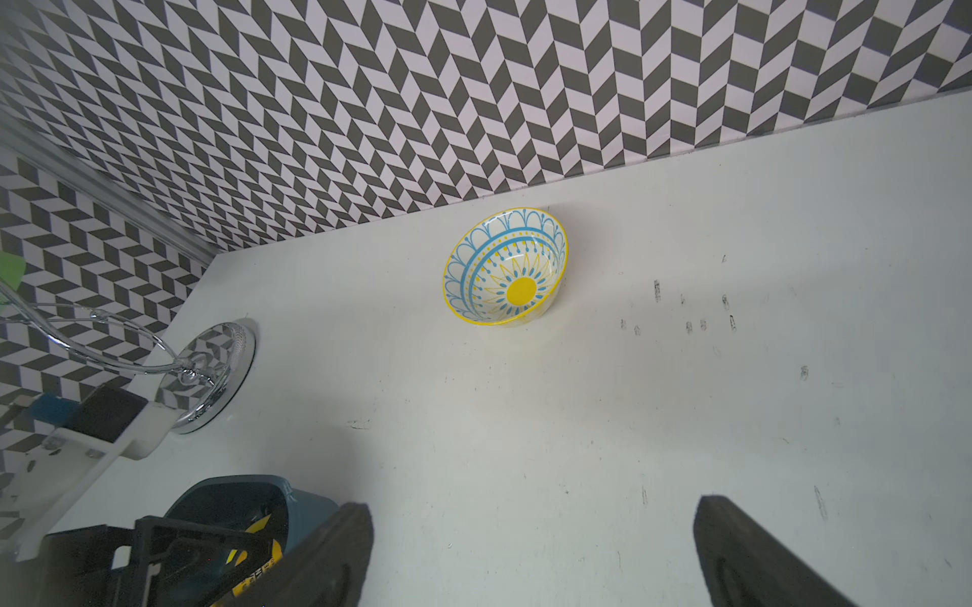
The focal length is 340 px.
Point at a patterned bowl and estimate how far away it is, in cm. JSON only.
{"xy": [508, 260], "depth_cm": 35.6}
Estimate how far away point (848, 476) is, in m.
0.198
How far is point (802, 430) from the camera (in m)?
0.216
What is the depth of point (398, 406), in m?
0.335
